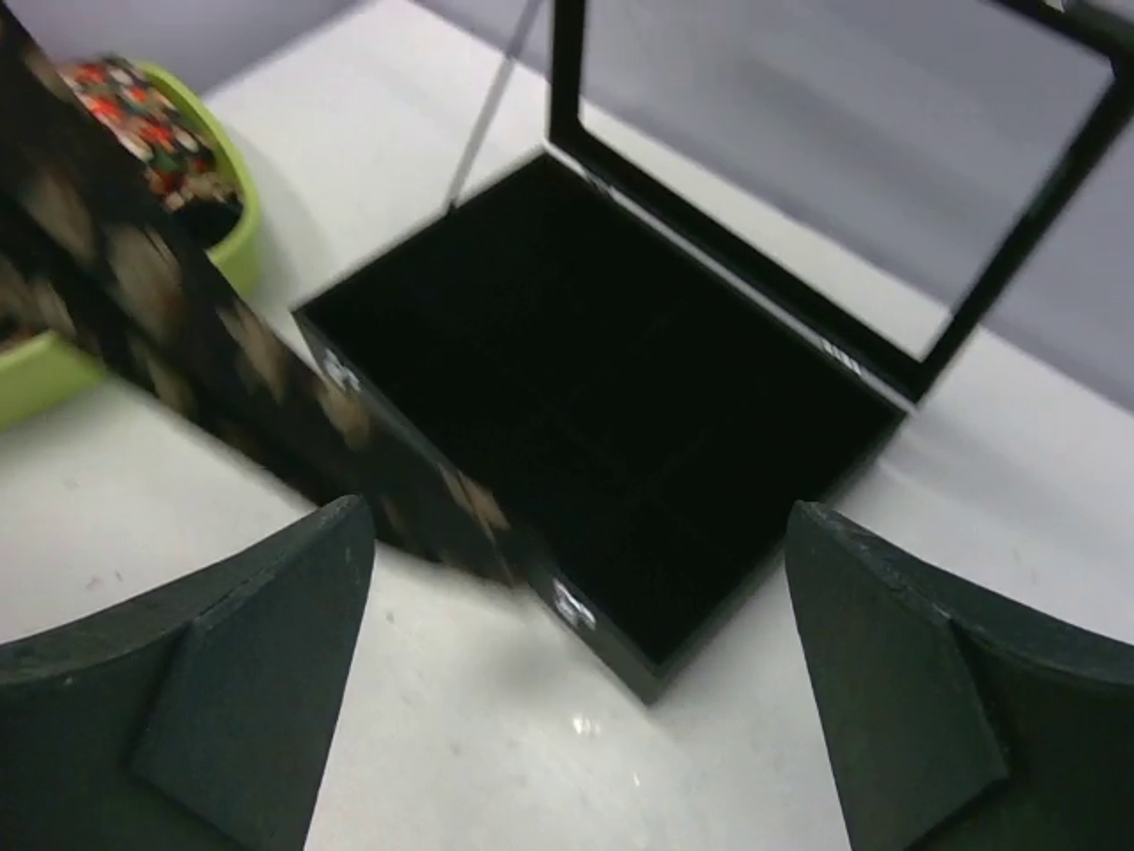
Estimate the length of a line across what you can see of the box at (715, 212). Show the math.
Physical span ≈ 35.6 cm
Opposite edges: (552, 75), (928, 391)
Apparent span = √((928 - 552)² + (391 - 75)²) = 491 px
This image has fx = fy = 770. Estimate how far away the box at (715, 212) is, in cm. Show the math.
Distance from the camera = focal length · physical span / apparent span = 770 · 35.6 / 491 = 55.8 cm
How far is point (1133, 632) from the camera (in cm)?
50.2
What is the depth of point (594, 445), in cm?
50.0
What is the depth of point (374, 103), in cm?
75.7
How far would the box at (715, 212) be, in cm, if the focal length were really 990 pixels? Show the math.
Distance from the camera = focal length · physical span / apparent span = 990 · 35.6 / 491 = 71.8 cm
